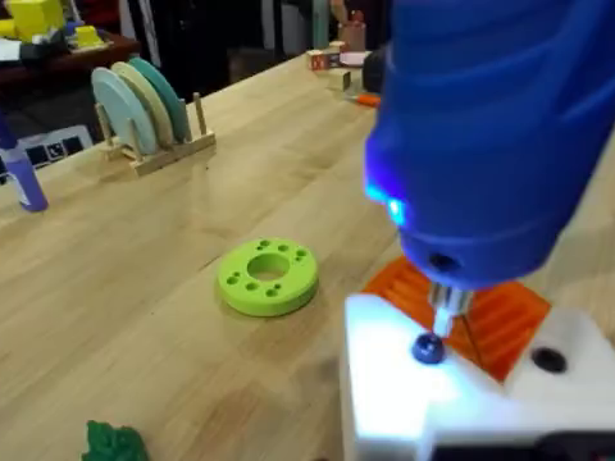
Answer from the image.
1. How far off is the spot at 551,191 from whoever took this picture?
101 millimetres.
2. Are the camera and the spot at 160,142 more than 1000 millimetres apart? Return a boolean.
False
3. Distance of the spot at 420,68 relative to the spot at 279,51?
2428 millimetres.
